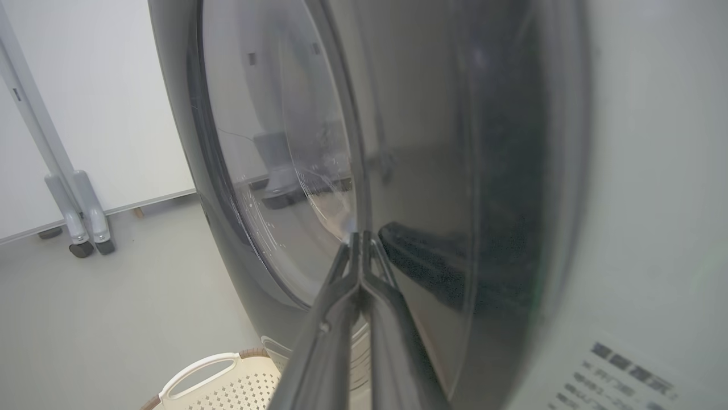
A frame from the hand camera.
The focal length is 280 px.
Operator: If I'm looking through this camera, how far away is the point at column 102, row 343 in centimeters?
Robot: About 58.0 centimetres.
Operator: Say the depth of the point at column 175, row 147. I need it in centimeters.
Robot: About 99.8 centimetres.
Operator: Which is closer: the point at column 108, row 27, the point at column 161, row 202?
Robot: The point at column 108, row 27.
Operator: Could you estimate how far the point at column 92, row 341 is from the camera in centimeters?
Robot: About 58.1 centimetres.
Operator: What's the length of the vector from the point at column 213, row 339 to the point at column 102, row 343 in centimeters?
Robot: About 24.3 centimetres.
